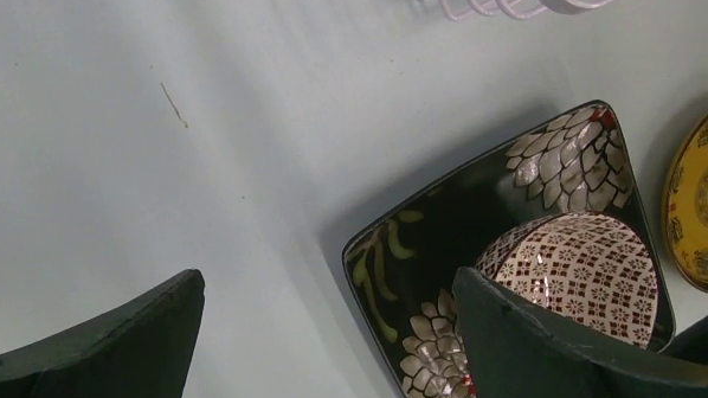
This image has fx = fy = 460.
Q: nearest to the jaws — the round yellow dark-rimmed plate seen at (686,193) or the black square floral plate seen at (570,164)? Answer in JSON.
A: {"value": "black square floral plate"}
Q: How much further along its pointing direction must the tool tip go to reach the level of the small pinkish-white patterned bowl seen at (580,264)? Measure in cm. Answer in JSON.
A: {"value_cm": 8.1}
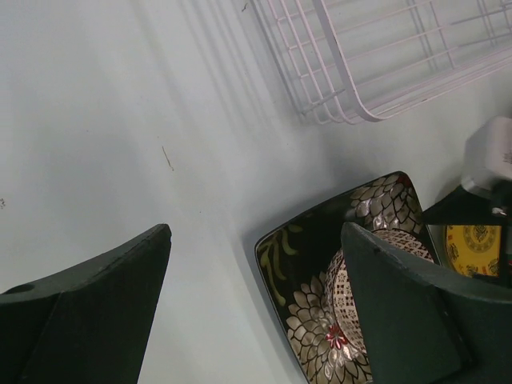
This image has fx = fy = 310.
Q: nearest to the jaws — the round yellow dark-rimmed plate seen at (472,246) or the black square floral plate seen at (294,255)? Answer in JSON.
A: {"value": "black square floral plate"}
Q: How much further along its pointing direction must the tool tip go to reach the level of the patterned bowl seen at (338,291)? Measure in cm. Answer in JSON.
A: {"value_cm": 2.4}
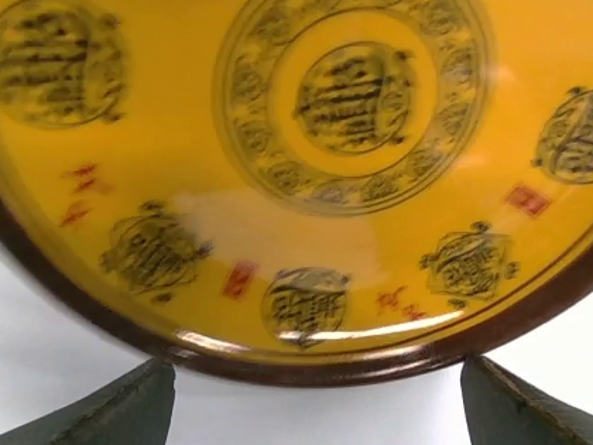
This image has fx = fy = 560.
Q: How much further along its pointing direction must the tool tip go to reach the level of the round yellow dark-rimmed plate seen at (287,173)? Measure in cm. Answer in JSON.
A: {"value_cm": 2.0}
